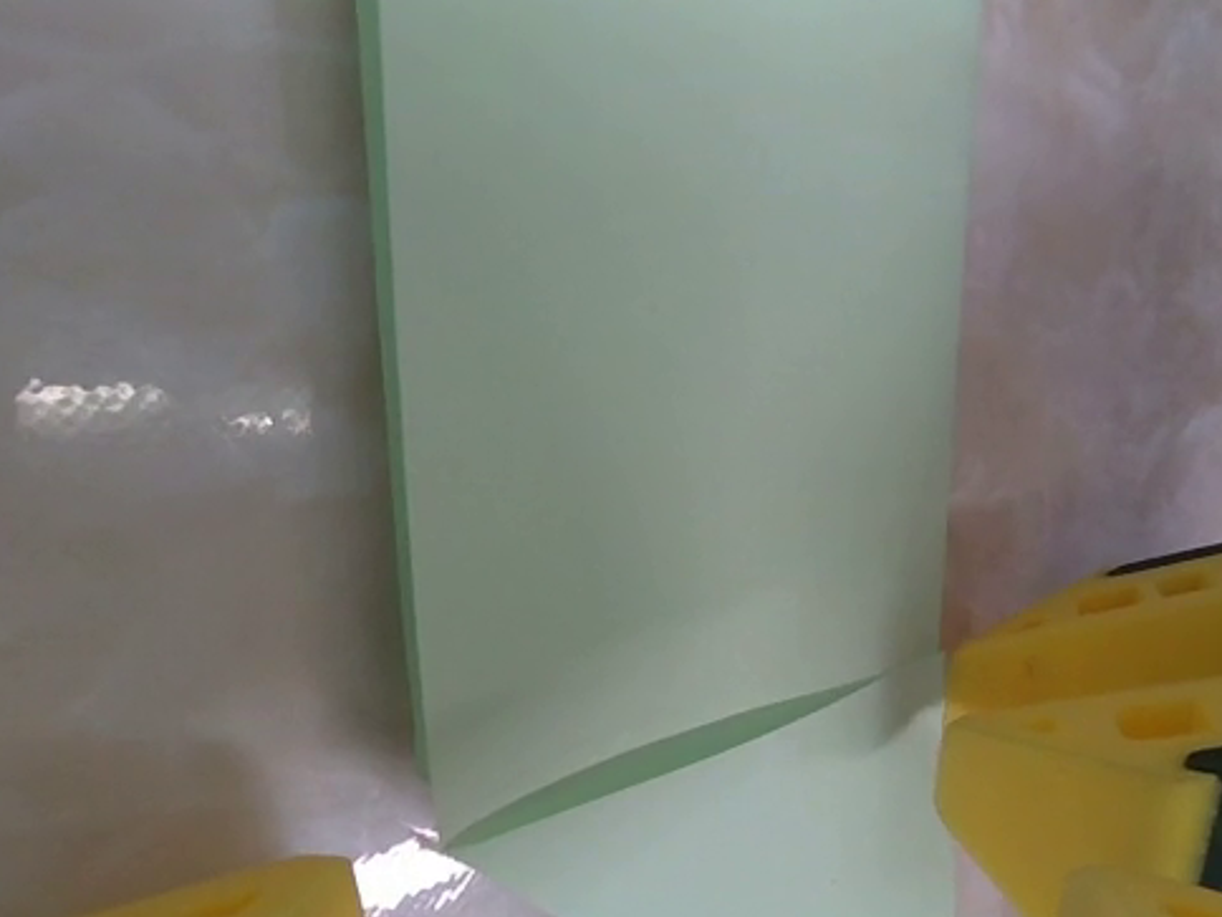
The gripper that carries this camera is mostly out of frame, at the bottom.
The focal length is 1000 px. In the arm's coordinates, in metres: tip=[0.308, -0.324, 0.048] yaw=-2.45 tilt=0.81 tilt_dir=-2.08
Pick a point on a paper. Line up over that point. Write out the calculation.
Paper: at (672, 157)
Going straight down, the gripper lands at: (521, 800)
Error right in the picture ≈ 0.024 m
Error up in the picture ≈ 0.074 m
Picture right, in the arm's axes = (cos(yaw), sin(yaw)) = (cos(-2.45), sin(-2.45)) = (-0.770, -0.638)
Picture up, in the arm's axes = (-sin(yaw), cos(yaw)) = (0.638, -0.770)
Move = error right · picture right + error up · picture up = 0.024 · (-0.770, -0.638) + 0.074 · (0.638, -0.770) = (0.029, -0.072) m
New position = tip + move = (0.308, -0.324) + (0.029, -0.072) = (0.337, -0.396) m
Distance to move = √(0.029² + (-0.072)²) = 0.078 m
Lined up before moving (within 0.02 m)? 0.078 ≥ 0.02, so no
